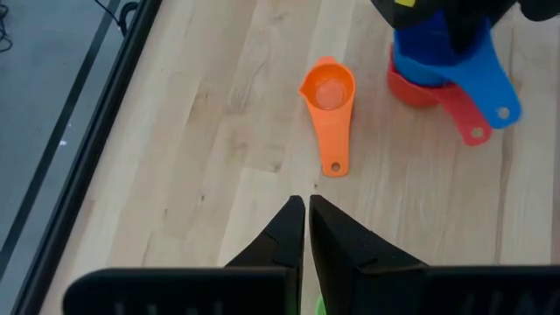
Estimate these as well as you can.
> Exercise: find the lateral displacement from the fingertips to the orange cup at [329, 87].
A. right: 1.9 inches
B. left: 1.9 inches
A
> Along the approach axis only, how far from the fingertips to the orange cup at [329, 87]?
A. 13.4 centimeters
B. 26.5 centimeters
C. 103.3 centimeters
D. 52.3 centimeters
B
